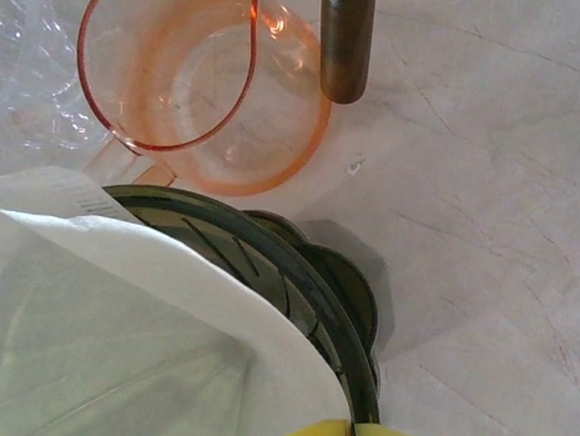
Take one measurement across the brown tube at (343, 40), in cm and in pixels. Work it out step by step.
True size ≈ 2.1 cm
Edges: (320, 40), (370, 42)
Apparent size = √((370 - 320)² + (42 - 40)²) = 50 px
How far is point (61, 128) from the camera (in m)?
0.291
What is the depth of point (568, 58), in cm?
24.3
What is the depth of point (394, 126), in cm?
26.0
